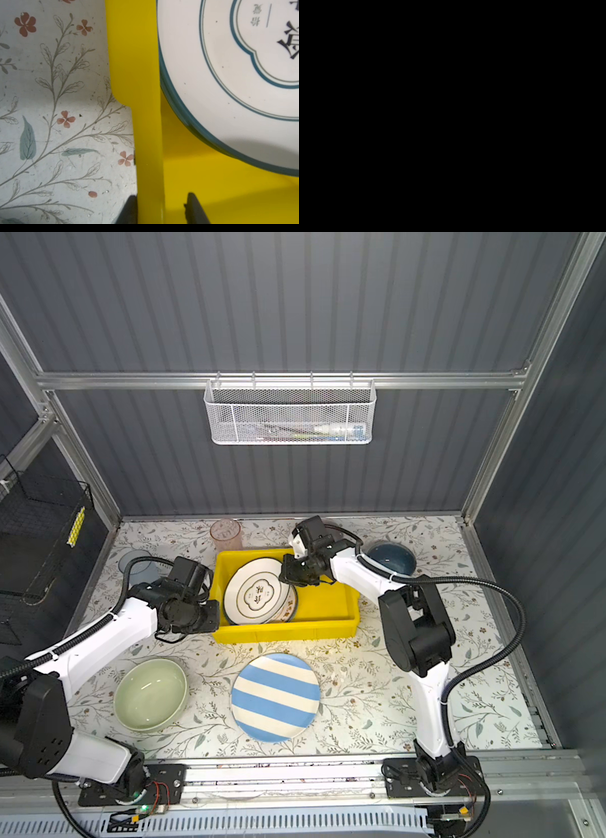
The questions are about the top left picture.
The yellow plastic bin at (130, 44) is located 7 centimetres from the end effector's fingertips.
